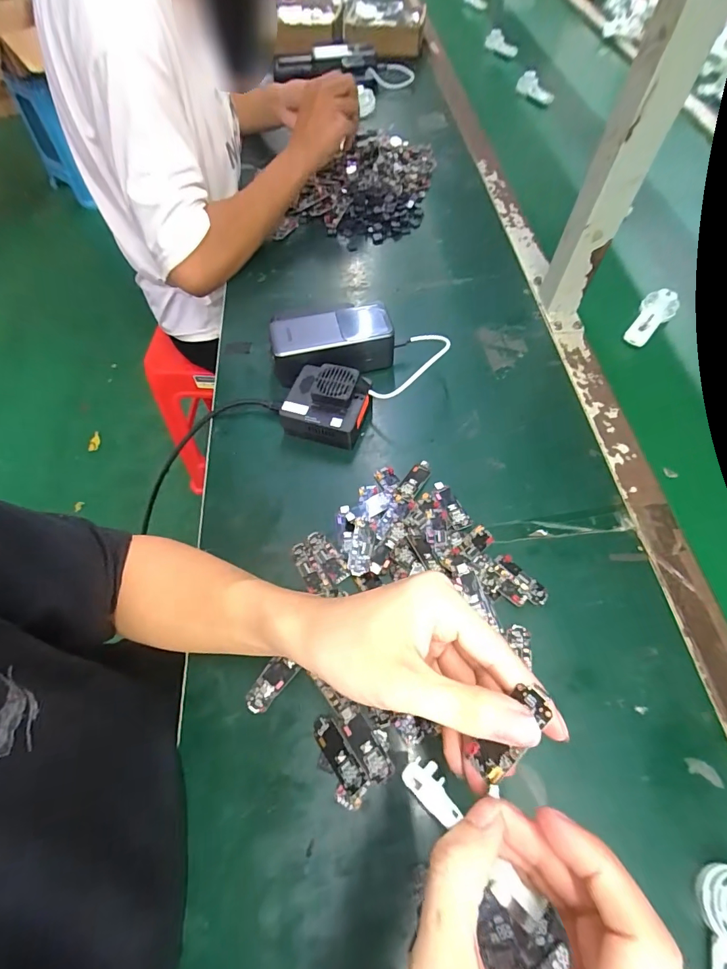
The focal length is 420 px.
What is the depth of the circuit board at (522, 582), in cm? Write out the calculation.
Endpoints: (502, 556), (545, 603)
Real size ≈ 5.4 cm
Size in the image = √((545 - 502)² + (603 - 556)²) = 64 px
Distance = focal length · real size / size in the image = 420 · 5.4 / 64 = 35.4 cm
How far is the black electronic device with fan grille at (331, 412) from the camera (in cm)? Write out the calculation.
Endpoints: (289, 391), (369, 413)
Real size ≈ 8.6 cm
Size in the image = √((369 - 289)² + (413 - 391)²) = 83 px
Distance = focal length · real size / size in the image = 420 · 8.6 / 83 = 43.5 cm
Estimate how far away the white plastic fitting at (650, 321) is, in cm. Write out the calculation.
Endpoints: (624, 342), (675, 292)
Real size ≈ 8.6 cm
Size in the image = √((675 - 624)² + (342 - 292)²) = 71 px
Distance = focal length · real size / size in the image = 420 · 8.6 / 71 = 50.9 cm
